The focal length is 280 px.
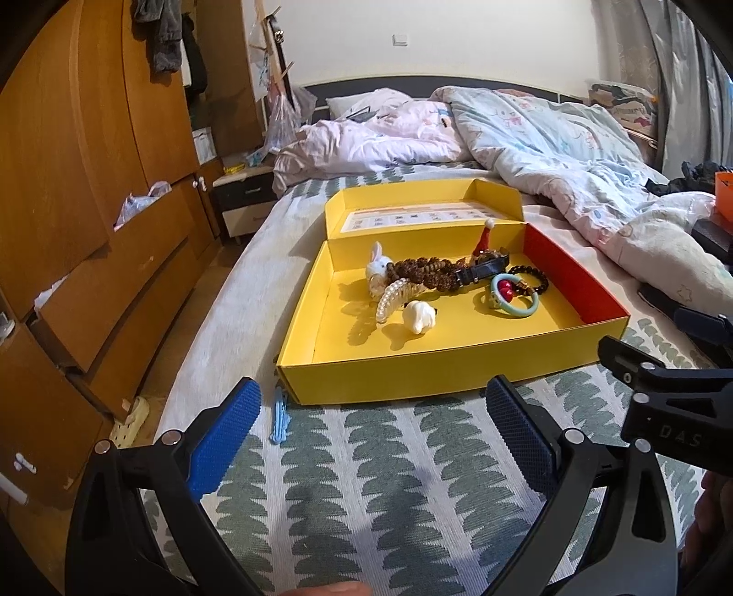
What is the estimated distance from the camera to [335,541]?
0.15 m

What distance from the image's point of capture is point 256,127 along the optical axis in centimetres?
141.7

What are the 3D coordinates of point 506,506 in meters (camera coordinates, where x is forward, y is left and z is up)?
(0.153, -0.105, -0.158)

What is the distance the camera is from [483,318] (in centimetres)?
29.8

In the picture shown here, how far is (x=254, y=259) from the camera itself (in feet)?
1.68

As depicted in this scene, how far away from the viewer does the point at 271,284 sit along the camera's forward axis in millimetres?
417

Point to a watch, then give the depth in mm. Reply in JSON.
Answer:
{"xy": [485, 268], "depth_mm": 333}

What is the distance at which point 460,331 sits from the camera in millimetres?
290

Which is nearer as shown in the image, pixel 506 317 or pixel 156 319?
pixel 506 317

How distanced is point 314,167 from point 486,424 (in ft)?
3.09

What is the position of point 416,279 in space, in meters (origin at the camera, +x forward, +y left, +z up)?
(0.328, -0.057, 0.022)

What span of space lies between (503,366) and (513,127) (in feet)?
3.80

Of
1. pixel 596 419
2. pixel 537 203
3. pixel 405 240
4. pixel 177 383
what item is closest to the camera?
pixel 596 419

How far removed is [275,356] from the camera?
0.30m

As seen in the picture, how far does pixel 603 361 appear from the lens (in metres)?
0.12

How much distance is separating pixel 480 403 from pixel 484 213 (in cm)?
35.6

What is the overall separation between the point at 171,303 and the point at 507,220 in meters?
1.16

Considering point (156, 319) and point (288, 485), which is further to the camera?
point (156, 319)
